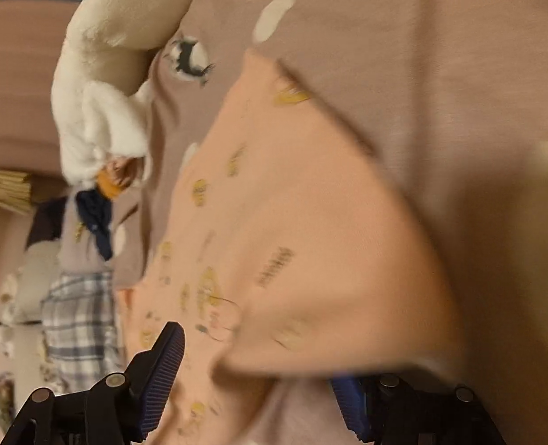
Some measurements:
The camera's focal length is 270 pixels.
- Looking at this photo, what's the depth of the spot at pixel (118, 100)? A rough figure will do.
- roughly 362 mm
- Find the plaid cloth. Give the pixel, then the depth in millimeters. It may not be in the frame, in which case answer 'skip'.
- (82, 321), 650 mm
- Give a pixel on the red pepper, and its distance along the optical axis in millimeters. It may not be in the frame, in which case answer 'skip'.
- skip
